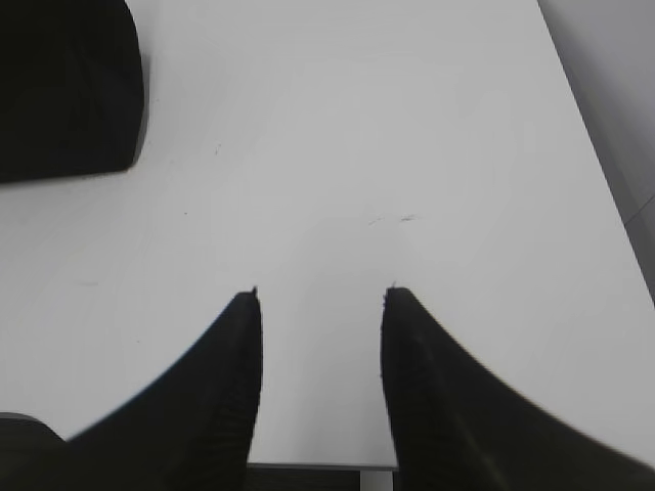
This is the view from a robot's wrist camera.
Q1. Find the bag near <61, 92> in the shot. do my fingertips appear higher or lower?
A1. Lower

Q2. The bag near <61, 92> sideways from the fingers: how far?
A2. Left 17.1 centimetres

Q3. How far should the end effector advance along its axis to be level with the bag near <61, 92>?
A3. ~25.1 centimetres

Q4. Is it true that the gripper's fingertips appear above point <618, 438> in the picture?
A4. Yes

